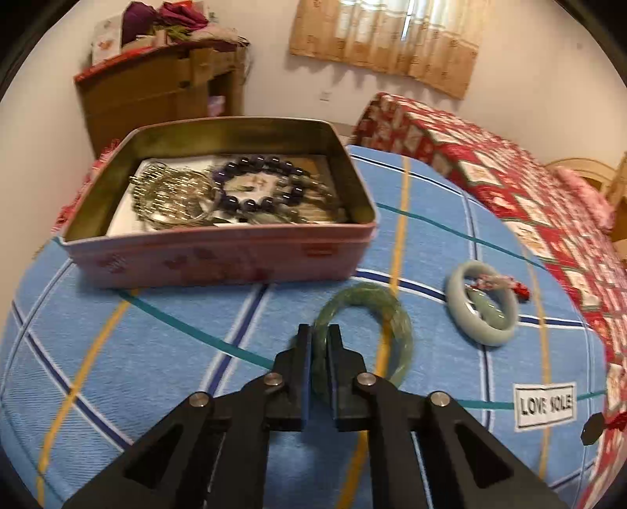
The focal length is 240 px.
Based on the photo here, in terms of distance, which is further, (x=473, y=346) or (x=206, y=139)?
(x=206, y=139)

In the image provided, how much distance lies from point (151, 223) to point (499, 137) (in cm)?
174.4

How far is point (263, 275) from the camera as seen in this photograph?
0.137m

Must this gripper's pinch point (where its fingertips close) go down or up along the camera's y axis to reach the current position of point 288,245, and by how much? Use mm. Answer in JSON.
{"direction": "up", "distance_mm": 47}

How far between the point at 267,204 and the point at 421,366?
0.148 metres

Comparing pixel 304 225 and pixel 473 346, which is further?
pixel 473 346

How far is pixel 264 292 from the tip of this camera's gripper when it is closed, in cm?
3.8

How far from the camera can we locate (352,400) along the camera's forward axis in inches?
2.81

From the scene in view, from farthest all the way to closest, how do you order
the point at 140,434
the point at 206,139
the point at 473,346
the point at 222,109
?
1. the point at 222,109
2. the point at 206,139
3. the point at 473,346
4. the point at 140,434

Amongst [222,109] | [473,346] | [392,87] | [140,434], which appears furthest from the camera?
[392,87]

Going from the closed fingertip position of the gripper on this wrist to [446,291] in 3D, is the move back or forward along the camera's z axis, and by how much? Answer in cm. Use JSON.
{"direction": "forward", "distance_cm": 2.6}

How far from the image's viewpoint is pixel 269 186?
0.198 m

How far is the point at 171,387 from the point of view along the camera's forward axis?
9.5 cm

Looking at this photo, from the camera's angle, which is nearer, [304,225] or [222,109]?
[304,225]

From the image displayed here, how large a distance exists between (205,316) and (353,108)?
2.130m

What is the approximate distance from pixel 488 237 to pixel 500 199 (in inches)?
8.44

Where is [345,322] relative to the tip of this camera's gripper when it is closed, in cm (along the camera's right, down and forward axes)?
(1.7, -0.5, 0.5)

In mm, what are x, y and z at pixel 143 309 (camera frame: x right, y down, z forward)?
(-104, 24, 117)

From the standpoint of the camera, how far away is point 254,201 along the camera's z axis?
168 mm

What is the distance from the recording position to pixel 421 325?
0.140 meters

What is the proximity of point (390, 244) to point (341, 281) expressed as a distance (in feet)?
0.181

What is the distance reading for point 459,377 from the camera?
0.119 meters

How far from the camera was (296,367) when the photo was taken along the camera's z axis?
3.39 inches

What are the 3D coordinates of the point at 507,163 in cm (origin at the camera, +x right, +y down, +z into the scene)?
(62.3, -34.6, 54.1)

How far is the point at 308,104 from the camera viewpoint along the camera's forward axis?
1.667 metres

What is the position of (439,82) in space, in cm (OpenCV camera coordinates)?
(101.6, -154.7, 132.8)

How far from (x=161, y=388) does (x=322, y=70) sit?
2.102 metres
